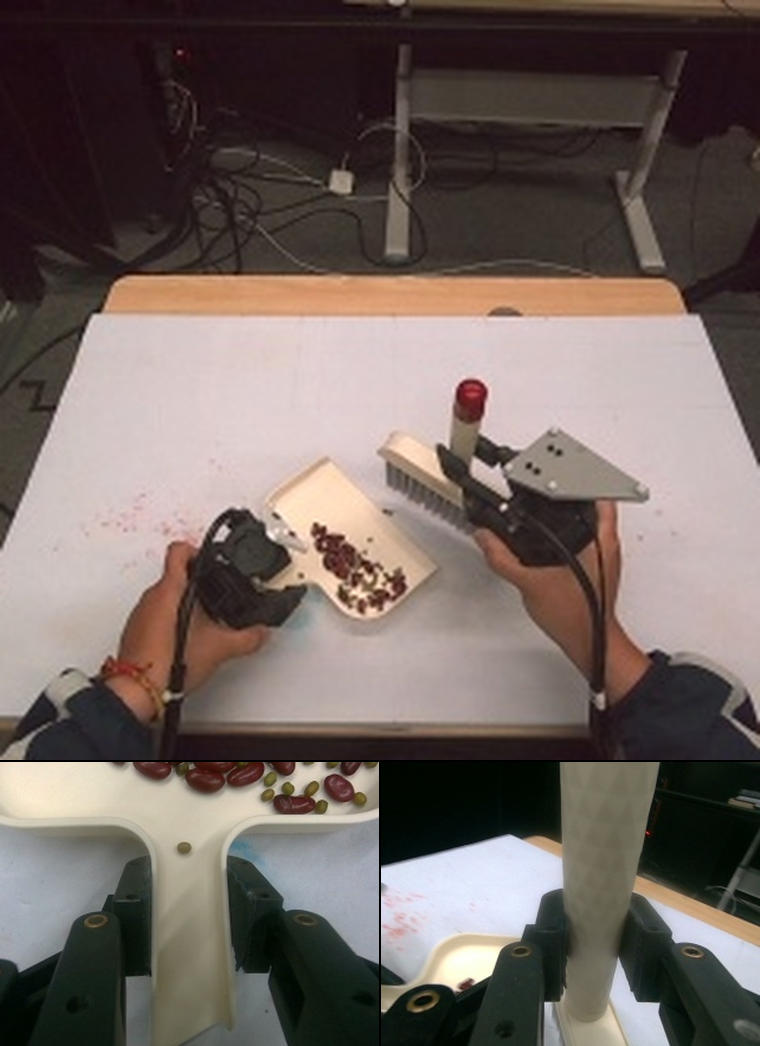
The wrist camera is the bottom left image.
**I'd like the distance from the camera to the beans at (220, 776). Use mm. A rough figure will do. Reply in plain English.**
Along the camera's viewing axis, the beans at (220, 776) are 101 millimetres out.

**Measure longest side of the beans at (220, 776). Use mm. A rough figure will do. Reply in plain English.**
Measured end to end, the beans at (220, 776) are approximately 15 millimetres.

